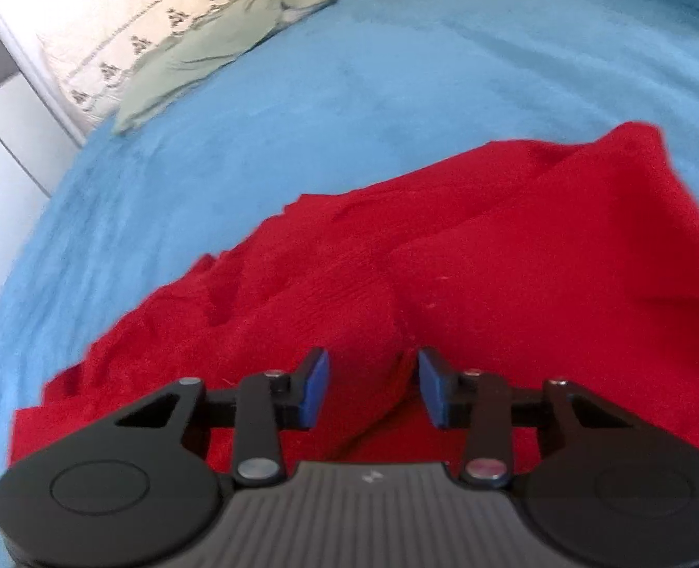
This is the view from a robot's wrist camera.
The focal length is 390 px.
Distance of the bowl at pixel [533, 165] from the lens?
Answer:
Not in the image
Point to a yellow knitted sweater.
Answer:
Not found
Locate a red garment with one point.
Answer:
[522, 267]
